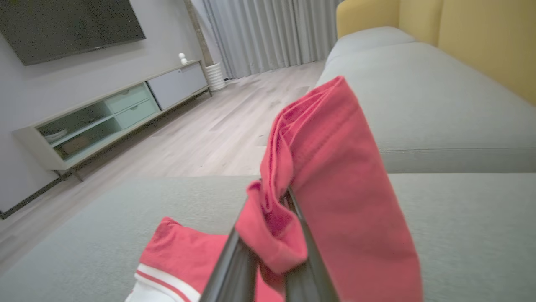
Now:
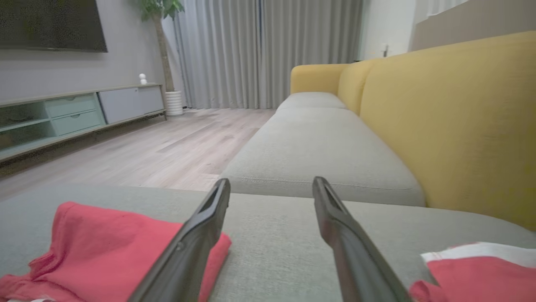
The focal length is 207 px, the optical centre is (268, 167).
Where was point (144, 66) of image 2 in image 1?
[181, 44]
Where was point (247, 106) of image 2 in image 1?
[288, 64]
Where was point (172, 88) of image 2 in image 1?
[211, 61]
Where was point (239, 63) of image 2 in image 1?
[273, 16]
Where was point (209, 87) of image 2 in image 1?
[246, 52]
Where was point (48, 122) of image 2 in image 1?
[113, 118]
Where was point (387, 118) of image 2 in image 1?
[491, 43]
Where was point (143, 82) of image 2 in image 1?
[183, 61]
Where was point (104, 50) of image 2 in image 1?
[142, 37]
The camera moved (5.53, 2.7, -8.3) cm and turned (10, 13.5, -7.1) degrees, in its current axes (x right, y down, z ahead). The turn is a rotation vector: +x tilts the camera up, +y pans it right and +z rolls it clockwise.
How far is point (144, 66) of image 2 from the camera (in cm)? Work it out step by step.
Same point in image 1: (181, 44)
Lens distortion: small
Corrected for the turn = (181, 44) rotated by (-10, -13.5, 7.1) degrees = (143, 64)
Parallax in y = 64 − 66 = -2 px, too small to triangulate
Estimated depth ≈ 279.8 cm
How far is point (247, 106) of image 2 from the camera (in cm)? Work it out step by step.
Same point in image 1: (288, 64)
Lens distortion: small
Corrected for the turn = (288, 64) rotated by (-10, -13.5, 7.1) degrees = (249, 106)
Parallax in x = 249 − 247 = 2 px, too small to triangulate
Estimated depth ≈ 372.3 cm
